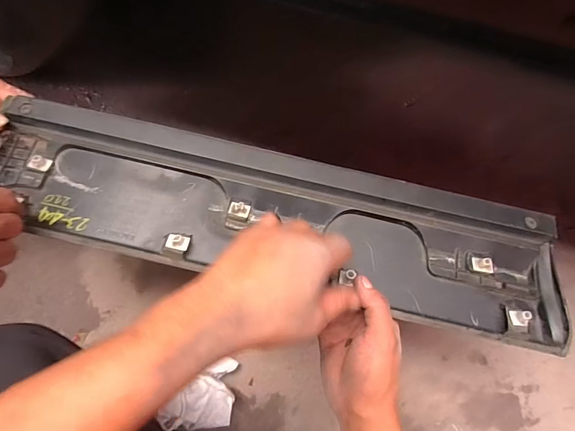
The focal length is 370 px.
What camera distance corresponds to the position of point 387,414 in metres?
0.306

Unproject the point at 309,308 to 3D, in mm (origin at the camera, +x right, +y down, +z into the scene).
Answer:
(15, 64, 255)

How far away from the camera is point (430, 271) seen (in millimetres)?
375

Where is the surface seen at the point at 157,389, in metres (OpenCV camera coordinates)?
(-0.077, 0.103, 0.214)

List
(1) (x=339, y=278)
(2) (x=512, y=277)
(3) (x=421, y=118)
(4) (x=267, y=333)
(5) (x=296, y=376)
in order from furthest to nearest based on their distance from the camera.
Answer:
(3) (x=421, y=118) > (5) (x=296, y=376) > (2) (x=512, y=277) > (1) (x=339, y=278) > (4) (x=267, y=333)

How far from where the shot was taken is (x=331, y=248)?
273mm

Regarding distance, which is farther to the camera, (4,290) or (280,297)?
(4,290)

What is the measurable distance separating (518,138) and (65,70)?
877 mm

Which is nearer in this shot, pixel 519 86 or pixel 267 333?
pixel 267 333

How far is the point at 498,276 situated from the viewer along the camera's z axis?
1.258 ft

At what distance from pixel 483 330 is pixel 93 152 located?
433 millimetres

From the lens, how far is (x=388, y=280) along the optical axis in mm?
372

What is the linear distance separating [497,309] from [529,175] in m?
0.399

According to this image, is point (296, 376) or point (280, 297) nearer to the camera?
point (280, 297)

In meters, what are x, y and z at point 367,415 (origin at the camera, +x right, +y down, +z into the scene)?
(0.066, 0.166, 0.306)

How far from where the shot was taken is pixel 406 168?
0.730 m

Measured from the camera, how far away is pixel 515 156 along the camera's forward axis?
2.196 ft

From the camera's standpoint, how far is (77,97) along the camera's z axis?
29.95 inches

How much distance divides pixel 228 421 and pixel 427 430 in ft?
0.980

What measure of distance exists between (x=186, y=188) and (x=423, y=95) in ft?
1.675

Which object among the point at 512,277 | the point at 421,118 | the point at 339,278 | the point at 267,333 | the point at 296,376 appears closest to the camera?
the point at 267,333

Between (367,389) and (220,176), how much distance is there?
243mm

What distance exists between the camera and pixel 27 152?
384 mm
